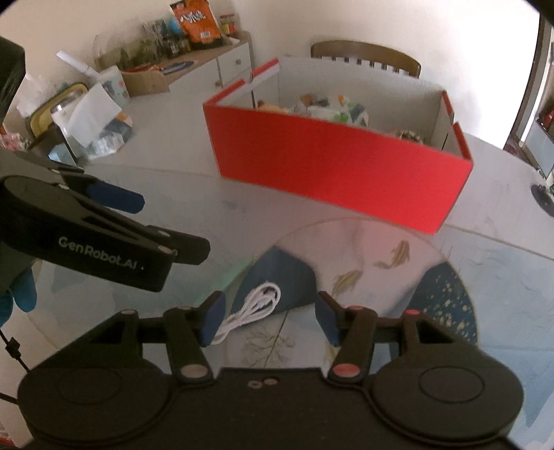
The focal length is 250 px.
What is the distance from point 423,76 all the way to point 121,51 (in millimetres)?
1165

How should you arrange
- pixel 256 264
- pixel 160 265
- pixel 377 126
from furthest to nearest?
pixel 377 126 > pixel 256 264 > pixel 160 265

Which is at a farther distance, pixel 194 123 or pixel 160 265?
pixel 194 123

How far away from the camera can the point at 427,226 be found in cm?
24.6

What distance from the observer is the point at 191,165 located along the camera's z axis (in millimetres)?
356

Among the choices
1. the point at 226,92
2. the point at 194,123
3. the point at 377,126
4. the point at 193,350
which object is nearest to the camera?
the point at 193,350

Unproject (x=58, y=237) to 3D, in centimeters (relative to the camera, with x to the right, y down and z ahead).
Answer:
(-8.5, 0.0, 7.7)

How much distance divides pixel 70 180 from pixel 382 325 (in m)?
0.201

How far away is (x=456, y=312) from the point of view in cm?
19.8

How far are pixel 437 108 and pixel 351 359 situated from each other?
40.1 cm

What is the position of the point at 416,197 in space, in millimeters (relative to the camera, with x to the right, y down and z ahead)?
(143, -38, 224)

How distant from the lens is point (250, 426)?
0.131 ft

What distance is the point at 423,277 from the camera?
225mm

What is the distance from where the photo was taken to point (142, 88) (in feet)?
1.938

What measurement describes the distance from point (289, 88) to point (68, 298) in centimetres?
45.7

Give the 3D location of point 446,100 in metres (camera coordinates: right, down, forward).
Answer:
(0.240, -0.186, 0.256)

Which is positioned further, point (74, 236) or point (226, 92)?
point (226, 92)

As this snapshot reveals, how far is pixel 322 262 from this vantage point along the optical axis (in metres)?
0.247

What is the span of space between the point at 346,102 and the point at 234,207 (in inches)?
8.32

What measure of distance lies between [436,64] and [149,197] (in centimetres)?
113.8

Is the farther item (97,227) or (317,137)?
(317,137)

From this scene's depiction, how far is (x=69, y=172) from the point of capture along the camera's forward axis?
14.7 cm

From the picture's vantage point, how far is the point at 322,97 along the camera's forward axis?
14.88 inches
